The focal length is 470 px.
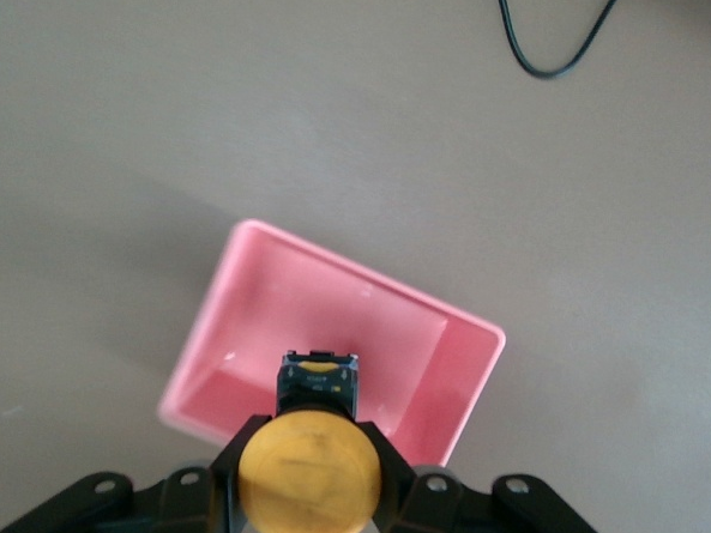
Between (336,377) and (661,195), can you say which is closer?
(336,377)

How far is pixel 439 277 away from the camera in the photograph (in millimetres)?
297

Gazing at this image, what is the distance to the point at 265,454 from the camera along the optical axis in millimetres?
120

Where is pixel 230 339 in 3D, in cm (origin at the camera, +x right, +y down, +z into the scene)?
(-7.8, 4.6, 28.6)

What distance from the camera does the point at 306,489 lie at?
0.390 feet

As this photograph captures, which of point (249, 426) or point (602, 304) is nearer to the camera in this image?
point (249, 426)

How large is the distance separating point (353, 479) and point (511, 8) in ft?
0.946

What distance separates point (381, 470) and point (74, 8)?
0.987ft

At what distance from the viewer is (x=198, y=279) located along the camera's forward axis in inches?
11.22

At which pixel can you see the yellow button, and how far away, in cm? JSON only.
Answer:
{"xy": [309, 482], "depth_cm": 11.9}

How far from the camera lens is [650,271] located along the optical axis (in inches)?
12.15

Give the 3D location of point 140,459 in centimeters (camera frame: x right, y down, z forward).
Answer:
(-13.8, 12.4, 29.2)

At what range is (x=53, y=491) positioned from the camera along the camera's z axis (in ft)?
0.948

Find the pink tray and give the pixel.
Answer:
[236,297]

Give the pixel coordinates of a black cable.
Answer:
[544,74]

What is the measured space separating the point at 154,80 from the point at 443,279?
213mm

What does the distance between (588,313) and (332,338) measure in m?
0.170

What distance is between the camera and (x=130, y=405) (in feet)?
0.945

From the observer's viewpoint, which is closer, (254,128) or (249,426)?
(249,426)

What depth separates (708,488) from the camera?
0.326m
